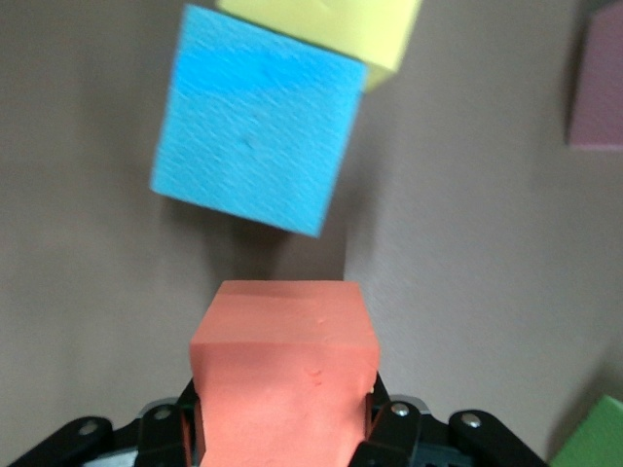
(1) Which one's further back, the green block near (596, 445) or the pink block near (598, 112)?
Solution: The green block.
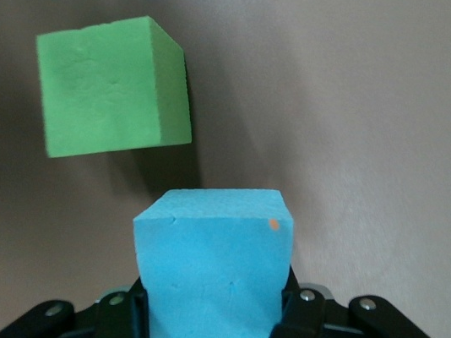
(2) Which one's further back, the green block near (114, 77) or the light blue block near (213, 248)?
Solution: The green block.
